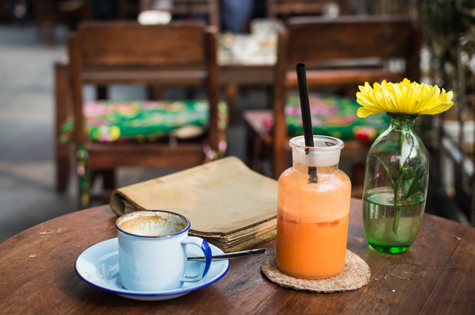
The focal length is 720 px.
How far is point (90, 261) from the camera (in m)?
0.73
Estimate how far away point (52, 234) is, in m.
0.83
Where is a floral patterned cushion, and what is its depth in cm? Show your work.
Location: (140, 118)
Opposite edges: (61, 128), (225, 112)
Span in the image = √((225 - 61)² + (128 - 112)²) = 165 px
Physical span ≈ 37.6 cm
Distance from the camera = focal length × physical span / span in the image = 720 × 37.6 / 165 = 164.1 cm
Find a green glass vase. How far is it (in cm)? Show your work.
Location: (394, 187)
Opposite edges: (388, 251), (402, 116)
Span in the image = √((402 - 388)² + (251 - 116)²) = 136 px
Physical span ≈ 14.8 cm
Distance from the camera = focal length × physical span / span in the image = 720 × 14.8 / 136 = 78.4 cm
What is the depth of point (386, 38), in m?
1.46
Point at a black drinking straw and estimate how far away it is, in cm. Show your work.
Location: (306, 116)
Opposite edges: (299, 63), (313, 181)
Span in the image = √((313 - 299)² + (181 - 63)²) = 119 px
Physical span ≈ 11.7 cm
Distance from the camera = focal length × physical span / span in the image = 720 × 11.7 / 119 = 70.8 cm
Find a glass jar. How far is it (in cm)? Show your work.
Location: (313, 210)
Opposite edges: (309, 278), (317, 135)
Span in the image = √((317 - 309)² + (278 - 135)²) = 143 px
Physical span ≈ 14.1 cm
Distance from the camera = focal length × physical span / span in the image = 720 × 14.1 / 143 = 71.0 cm
